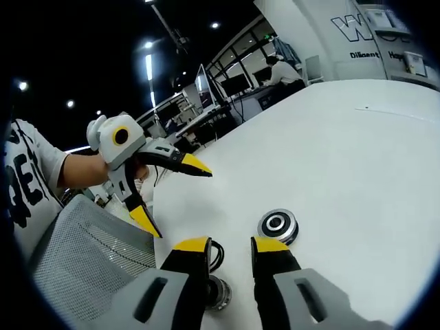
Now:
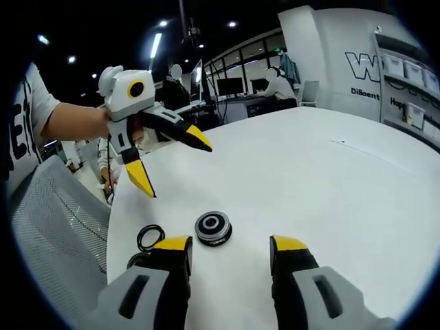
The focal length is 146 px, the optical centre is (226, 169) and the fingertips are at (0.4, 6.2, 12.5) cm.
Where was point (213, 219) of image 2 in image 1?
[278, 219]
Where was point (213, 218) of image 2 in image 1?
[277, 217]
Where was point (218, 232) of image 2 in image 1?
[285, 232]
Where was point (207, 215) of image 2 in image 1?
[268, 216]
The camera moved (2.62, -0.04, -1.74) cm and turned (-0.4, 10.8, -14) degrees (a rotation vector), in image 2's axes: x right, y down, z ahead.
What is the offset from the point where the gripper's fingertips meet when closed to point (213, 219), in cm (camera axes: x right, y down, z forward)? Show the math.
Match in image 1: (278, 219)
Lens distortion: too large to triangulate
Estimated depth ≈ 16.3 cm
Right of the camera ≈ -1.5 cm
Down from the camera ≈ 5.9 cm
Offset = (right, down, depth) − fingertips = (-1.5, 5.9, 16.3) − (0.4, 6.2, 12.5) = (-1.9, -0.3, 3.8) cm
If I closed now, would that point be between the fingertips? no
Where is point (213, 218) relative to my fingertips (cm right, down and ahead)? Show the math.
Match in image 1: (277, 217)
Lens distortion: too large to triangulate
Estimated depth ≈ 16.4 cm
Right of the camera ≈ -1.6 cm
Down from the camera ≈ 5.7 cm
Offset = (right, down, depth) − fingertips = (-1.6, 5.7, 16.4) − (0.4, 6.2, 12.5) = (-2.0, -0.5, 3.9) cm
If I closed now, would that point be between the fingertips? no
